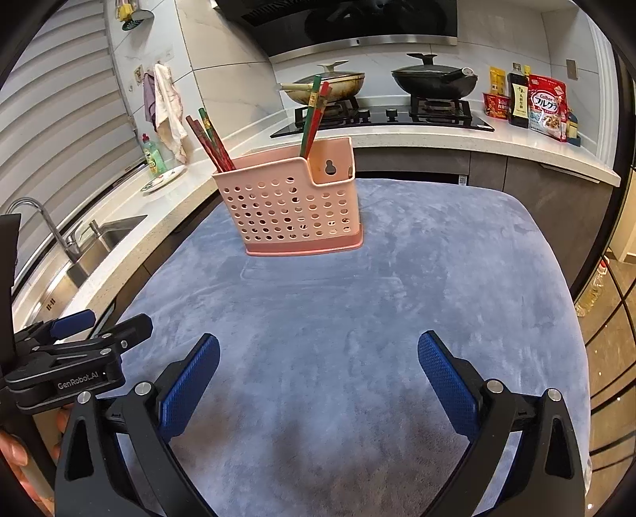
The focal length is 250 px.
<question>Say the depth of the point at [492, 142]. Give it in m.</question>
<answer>About 0.473 m</answer>
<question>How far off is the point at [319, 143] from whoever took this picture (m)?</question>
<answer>About 0.300 m</answer>
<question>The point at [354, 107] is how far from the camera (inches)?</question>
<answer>About 34.5 in</answer>
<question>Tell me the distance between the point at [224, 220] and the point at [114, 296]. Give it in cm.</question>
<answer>About 28.8 cm</answer>
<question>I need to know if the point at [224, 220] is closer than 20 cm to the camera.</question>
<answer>No</answer>
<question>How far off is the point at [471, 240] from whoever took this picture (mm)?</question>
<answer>About 312 mm</answer>
